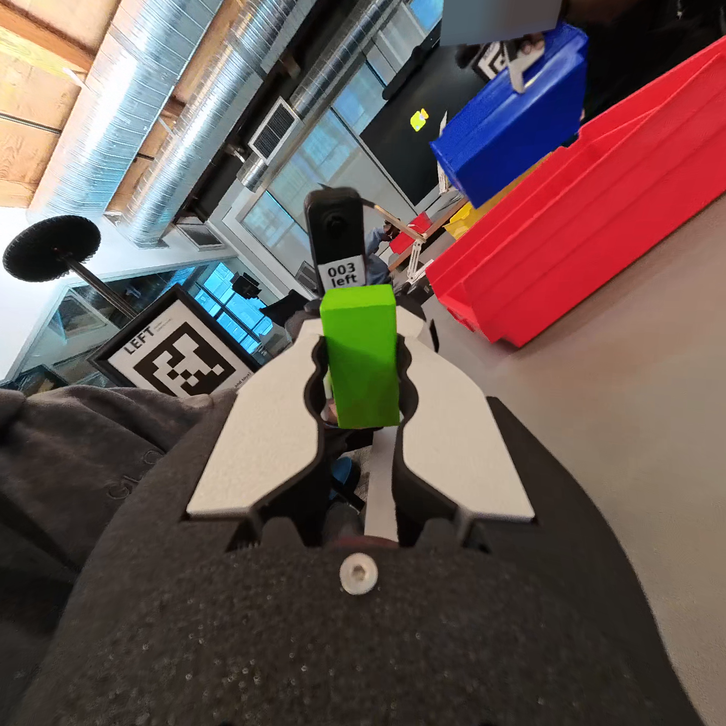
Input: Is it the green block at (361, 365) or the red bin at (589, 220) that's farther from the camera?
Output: the red bin
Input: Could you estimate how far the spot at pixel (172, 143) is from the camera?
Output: 2.88 metres
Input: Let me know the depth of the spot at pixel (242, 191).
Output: 4.65 metres
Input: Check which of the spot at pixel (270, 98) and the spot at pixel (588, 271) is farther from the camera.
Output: the spot at pixel (270, 98)
